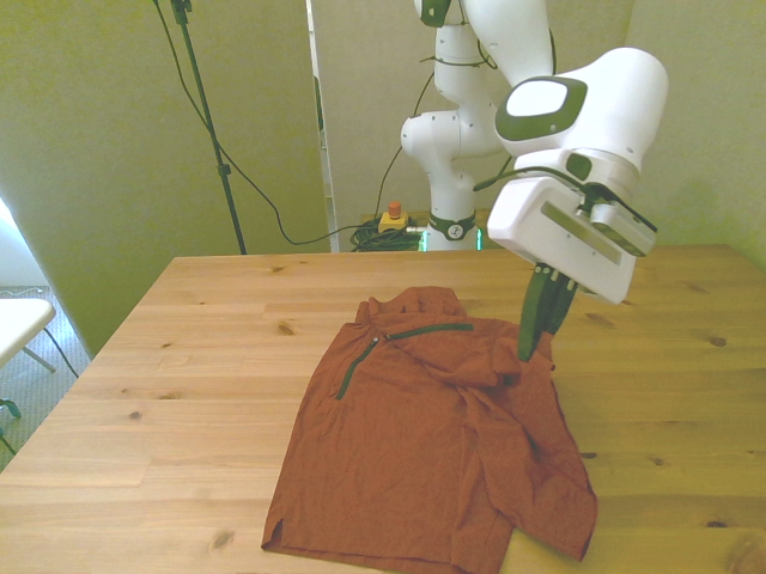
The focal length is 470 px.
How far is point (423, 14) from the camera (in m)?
0.805
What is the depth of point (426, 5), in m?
0.783
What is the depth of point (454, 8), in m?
0.785
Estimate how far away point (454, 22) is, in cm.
81.5
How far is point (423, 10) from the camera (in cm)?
79.5
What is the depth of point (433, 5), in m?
0.777
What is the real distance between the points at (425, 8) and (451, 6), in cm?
4.4
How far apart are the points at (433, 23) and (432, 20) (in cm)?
0.9
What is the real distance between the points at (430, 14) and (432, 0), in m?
0.027
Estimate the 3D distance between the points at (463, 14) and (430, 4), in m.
0.062
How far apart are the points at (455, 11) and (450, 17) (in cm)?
1.4
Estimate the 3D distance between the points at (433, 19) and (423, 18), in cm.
2.1
